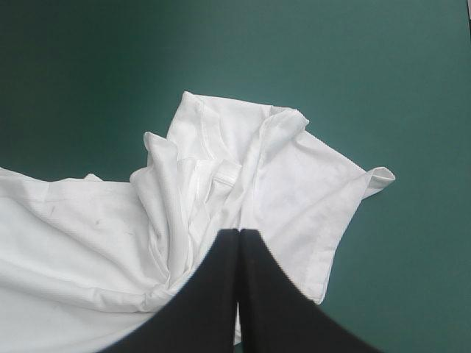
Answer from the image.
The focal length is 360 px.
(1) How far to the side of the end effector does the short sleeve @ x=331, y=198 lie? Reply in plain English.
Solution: About 4.2 inches to the right, I think.
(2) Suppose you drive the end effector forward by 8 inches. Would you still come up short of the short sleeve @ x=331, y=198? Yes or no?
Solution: yes
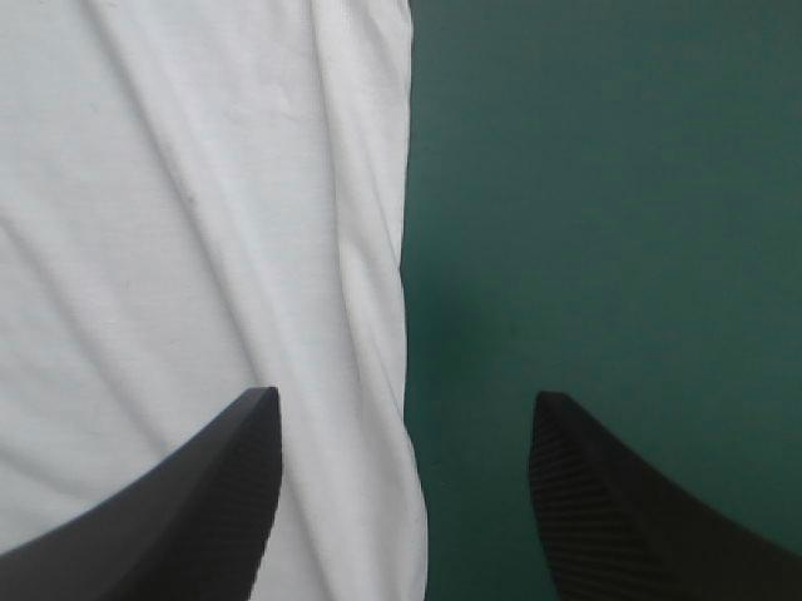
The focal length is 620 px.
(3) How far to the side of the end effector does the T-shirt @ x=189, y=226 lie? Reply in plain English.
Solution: About 4.0 inches to the left, I think.
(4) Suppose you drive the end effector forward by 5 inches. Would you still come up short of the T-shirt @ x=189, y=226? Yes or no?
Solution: yes
